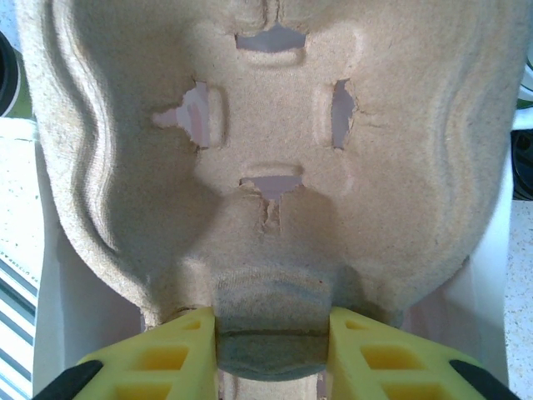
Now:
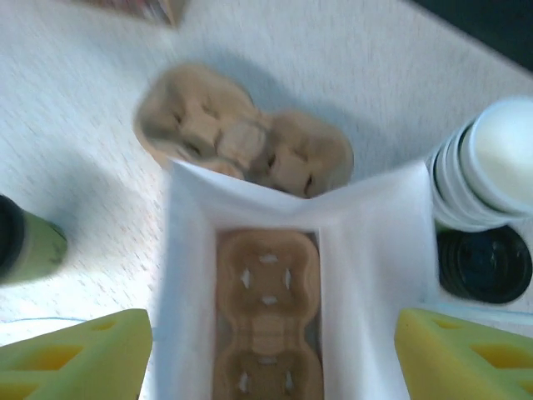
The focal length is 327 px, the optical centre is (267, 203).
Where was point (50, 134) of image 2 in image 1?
out of view
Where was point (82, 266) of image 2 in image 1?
hidden
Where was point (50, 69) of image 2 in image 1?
out of view
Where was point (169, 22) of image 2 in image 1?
out of view
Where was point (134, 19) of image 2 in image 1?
out of view
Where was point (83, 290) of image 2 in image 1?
hidden
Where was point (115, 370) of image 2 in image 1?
on the gripper
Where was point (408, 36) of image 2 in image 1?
out of view
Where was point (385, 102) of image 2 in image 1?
out of view
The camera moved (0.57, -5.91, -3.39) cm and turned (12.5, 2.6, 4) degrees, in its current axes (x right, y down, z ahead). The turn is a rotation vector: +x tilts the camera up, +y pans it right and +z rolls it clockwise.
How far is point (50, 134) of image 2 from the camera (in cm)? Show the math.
Same point in image 1: out of view, so can't triangulate
Depth ≈ 40.3 cm
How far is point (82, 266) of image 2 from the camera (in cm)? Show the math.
Same point in image 1: hidden, so can't triangulate
Depth ≈ 37.0 cm
